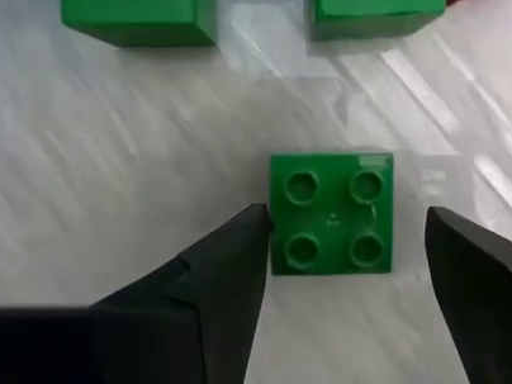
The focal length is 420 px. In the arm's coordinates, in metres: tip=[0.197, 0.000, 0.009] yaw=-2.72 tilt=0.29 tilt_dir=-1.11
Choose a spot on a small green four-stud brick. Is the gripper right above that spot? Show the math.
Small green four-stud brick: at (331, 213)
Where the gripper would land: (352, 226)
Error right in the picture ≈ -0.006 m
Error up in the picture ≈ 0.004 m
Picture right, in the arm's axes = (cos(yaw), sin(yaw)) = (cos(-2.72), sin(-2.72)) = (-0.912, -0.409)
Picture up, in the arm's axes = (-sin(yaw), cos(yaw)) = (0.409, -0.912)
Move = error right · picture right + error up · picture up = -0.006 · (-0.912, -0.409) + 0.004 · (0.409, -0.912) = (0.007, -0.001) m
New position = tip + move = (0.197, 0.000) + (0.007, -0.001) = (0.204, -0.001) m
Length of the move = √(0.007² + (-0.001)²) = 0.007 m
Lined up (within 0.02 m)? 0.007 < 0.02, so yes
